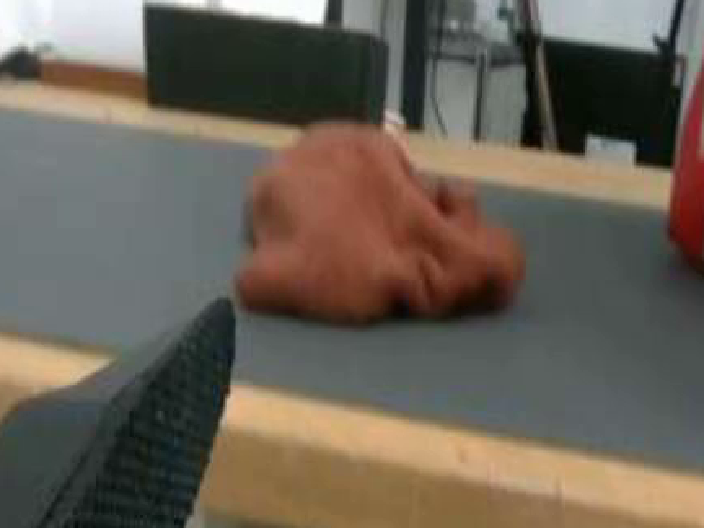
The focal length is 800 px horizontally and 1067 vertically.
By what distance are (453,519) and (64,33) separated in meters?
0.906

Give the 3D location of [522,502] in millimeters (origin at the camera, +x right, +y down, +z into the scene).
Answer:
(46, 48, 209)

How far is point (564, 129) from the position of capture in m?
2.844

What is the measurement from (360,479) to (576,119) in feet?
9.043

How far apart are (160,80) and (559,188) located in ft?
1.408

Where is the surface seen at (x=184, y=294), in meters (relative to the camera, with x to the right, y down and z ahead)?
(-0.062, 0.009, 0.320)

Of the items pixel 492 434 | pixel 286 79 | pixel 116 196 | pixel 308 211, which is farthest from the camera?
pixel 286 79

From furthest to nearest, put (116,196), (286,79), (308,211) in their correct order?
1. (286,79)
2. (116,196)
3. (308,211)

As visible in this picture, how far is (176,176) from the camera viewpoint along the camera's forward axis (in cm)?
52.7

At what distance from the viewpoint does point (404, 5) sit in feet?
4.636

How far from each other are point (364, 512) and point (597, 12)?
2.706 metres

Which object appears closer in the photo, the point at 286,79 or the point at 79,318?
the point at 79,318

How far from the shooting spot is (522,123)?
278.7 centimetres

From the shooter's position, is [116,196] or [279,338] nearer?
[279,338]

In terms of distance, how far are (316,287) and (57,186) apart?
0.758 ft

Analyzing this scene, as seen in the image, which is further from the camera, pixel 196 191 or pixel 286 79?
pixel 286 79

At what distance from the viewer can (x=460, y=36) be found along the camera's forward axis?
1.979 meters

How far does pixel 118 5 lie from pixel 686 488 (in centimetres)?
89.2

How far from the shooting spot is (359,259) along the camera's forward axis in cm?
30.6

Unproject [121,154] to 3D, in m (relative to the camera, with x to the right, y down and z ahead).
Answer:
(-0.154, -0.056, 0.583)

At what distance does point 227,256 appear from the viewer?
371mm

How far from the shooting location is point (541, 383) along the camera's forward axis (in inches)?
10.50

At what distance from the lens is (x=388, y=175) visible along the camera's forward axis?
1.104ft
